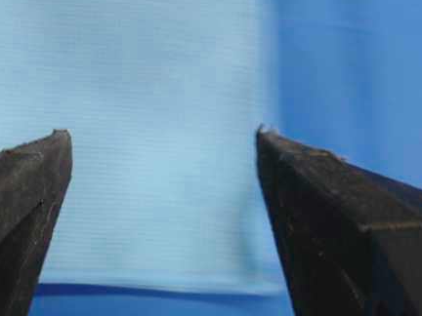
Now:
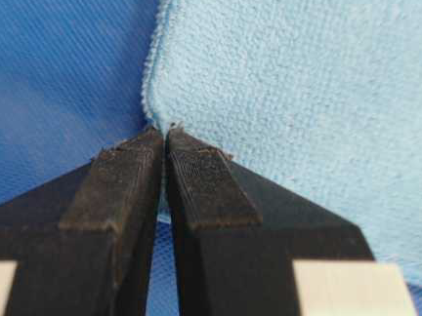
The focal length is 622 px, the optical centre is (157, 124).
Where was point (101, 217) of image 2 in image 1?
on the gripper
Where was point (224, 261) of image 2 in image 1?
on the gripper
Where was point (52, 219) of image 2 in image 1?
on the gripper
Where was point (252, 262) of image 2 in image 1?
on the gripper
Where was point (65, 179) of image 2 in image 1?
on the gripper
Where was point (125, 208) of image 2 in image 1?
on the gripper
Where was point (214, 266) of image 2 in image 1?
on the gripper
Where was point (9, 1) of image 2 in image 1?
out of view
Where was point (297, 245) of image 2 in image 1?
on the gripper
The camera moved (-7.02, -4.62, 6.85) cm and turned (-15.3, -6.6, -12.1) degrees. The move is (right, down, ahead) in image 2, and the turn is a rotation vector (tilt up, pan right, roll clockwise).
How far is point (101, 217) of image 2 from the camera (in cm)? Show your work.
In image 1: it moves with the camera, so can't triangulate
Depth by eye ≈ 8.6 cm
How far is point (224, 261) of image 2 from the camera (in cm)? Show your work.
In image 1: it moves with the camera, so can't triangulate
Depth by eye ≈ 7.6 cm
